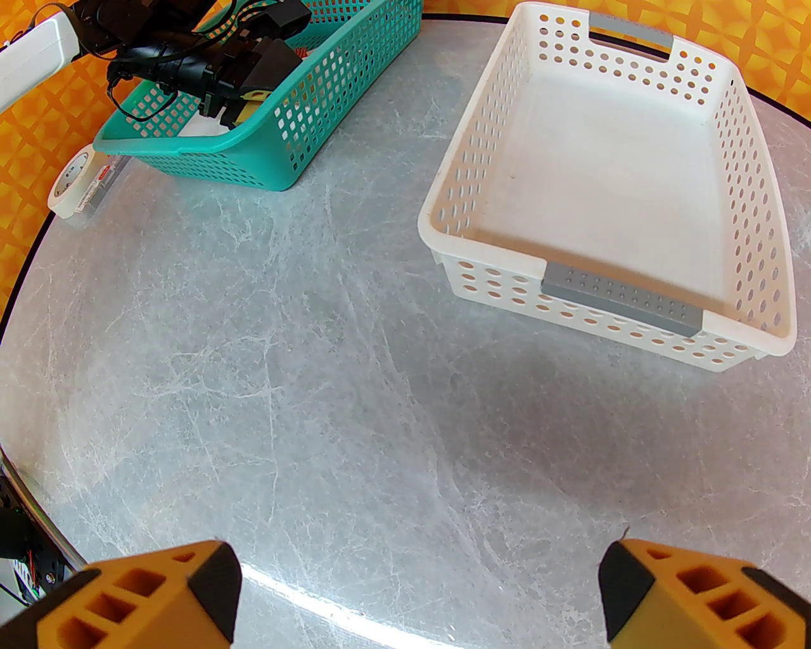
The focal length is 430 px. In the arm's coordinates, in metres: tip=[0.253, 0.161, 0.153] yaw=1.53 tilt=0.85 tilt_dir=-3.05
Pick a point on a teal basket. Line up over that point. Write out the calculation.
Teal basket: pixel (304, 127)
Where the gripper would land: (456, 528)
Error right in the image: about -0.102 m
Error up in the image: about 0.283 m
Image right, in the arm's axes = (cos(yaw), sin(yaw)) = (cos(1.53), sin(1.53)) = (0.041, 0.999)
Image up, in the arm's axes = (-sin(yaw), cos(yaw)) = (-0.999, 0.041)
Move = error right * image right + error up * image up = -0.102 * (0.041, 0.999) + 0.283 * (-0.999, 0.041) = (-0.287, -0.090) m
Goal = tip + move = (0.253, 0.161) + (-0.287, -0.090) = (-0.034, 0.071) m
Distance to move = sqrt((-0.287)^2 + (-0.090)^2) = 0.301 m
Already lined up (within 0.02 m)? 0.301 >= 0.02, so no
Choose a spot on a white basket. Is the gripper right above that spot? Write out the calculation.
White basket: pixel (493, 286)
Where the gripper would land: (456, 528)
Error right in the image: about 0.028 m
Error up in the image: about 0.128 m
Image right, in the arm's axes = (cos(yaw), sin(yaw)) = (cos(1.53), sin(1.53)) = (0.041, 0.999)
Image up, in the arm's axes = (-sin(yaw), cos(yaw)) = (-0.999, 0.041)
Move = error right * image right + error up * image up = 0.028 * (0.041, 0.999) + 0.128 * (-0.999, 0.041) = (-0.127, 0.033) m
Goal = tip + move = (0.253, 0.161) + (-0.127, 0.033) = (0.126, 0.194) m
Distance to move = sqrt((-0.127)^2 + 0.033^2) = 0.131 m
Lined up (within 0.02 m)? 0.131 >= 0.02, so no
